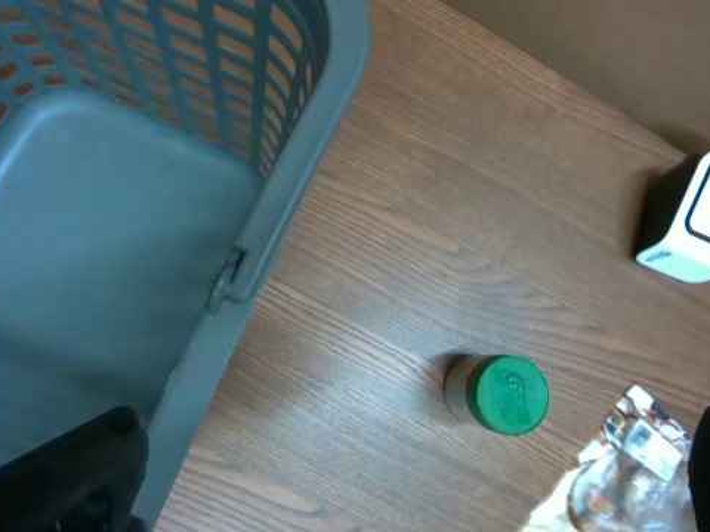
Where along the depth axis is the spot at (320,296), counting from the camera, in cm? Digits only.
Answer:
47.0
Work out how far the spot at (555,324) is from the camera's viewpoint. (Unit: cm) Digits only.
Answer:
49.8
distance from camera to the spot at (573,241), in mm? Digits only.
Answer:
519
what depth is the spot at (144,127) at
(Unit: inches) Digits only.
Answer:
18.4
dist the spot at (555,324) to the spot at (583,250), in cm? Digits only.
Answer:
9.2
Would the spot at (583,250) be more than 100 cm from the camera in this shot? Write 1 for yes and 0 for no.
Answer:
0
